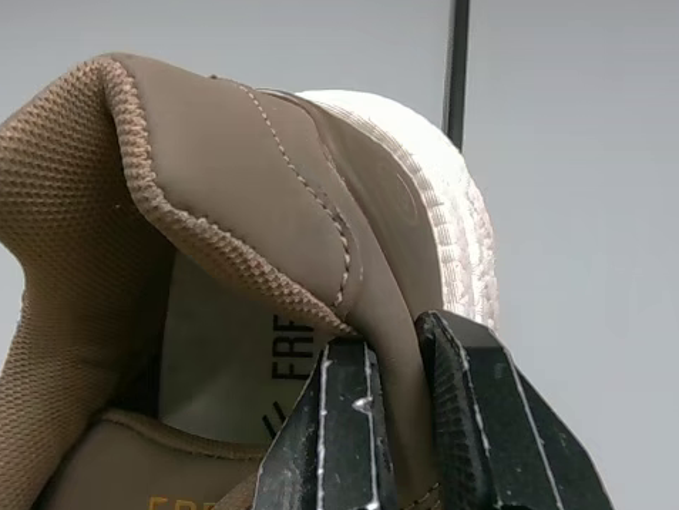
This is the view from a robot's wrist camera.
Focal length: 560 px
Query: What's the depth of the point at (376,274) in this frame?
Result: about 9.0 centimeters
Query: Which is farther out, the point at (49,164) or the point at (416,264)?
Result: the point at (416,264)
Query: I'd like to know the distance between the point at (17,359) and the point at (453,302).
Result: about 8.8 centimeters
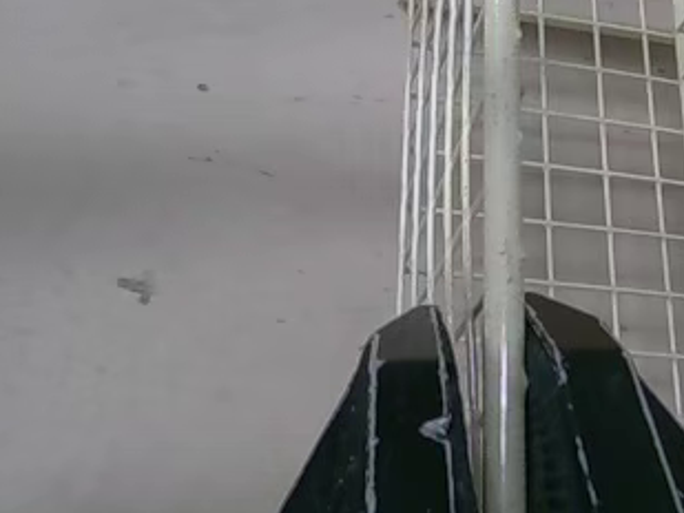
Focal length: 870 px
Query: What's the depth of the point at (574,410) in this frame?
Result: about 6.9 centimeters
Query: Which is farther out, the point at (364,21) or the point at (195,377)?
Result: the point at (364,21)
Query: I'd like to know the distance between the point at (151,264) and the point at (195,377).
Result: about 2.5 centimeters
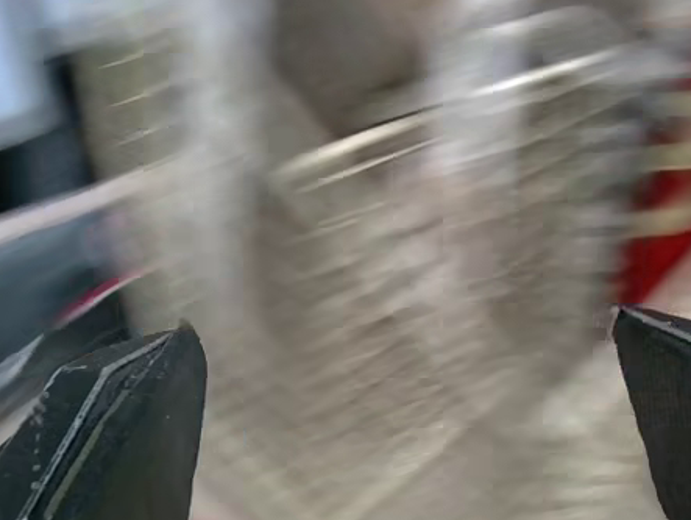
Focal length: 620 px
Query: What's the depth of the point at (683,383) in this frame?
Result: about 7.9 centimeters
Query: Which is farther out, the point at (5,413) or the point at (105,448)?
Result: the point at (5,413)
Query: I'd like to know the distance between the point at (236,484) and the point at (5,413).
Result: about 12.2 centimeters
